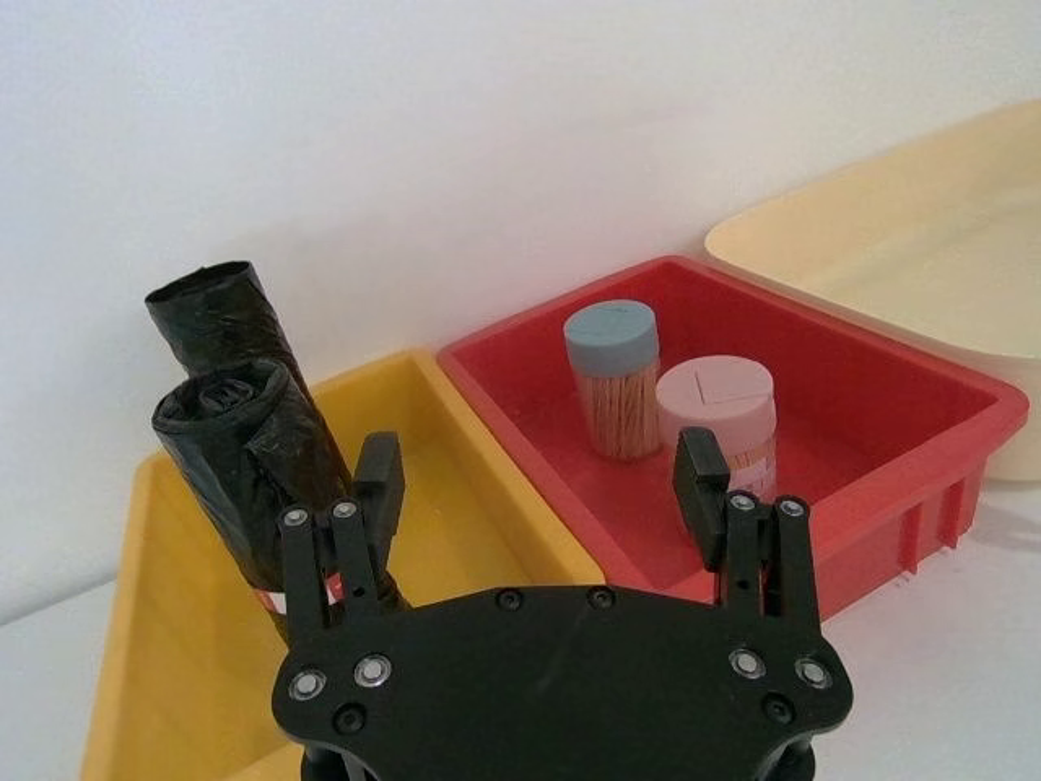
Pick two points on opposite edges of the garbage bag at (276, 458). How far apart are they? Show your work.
True span ≈ 4.2 cm
Opposite edges: (202, 505), (325, 429)
Span in pixels = √((325 - 202)² + (505 - 429)²) = 145 px
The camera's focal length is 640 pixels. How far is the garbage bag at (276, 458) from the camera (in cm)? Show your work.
Distance = focal length · true span / span in pixels = 640 · 4.2 / 145 = 18.5 cm
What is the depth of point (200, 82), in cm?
30.3
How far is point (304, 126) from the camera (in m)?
0.328
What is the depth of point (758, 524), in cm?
15.1
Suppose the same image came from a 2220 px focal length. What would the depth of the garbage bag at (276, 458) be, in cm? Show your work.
Distance = focal length · true span / span in pixels = 2220 · 4.2 / 145 = 64.3 cm
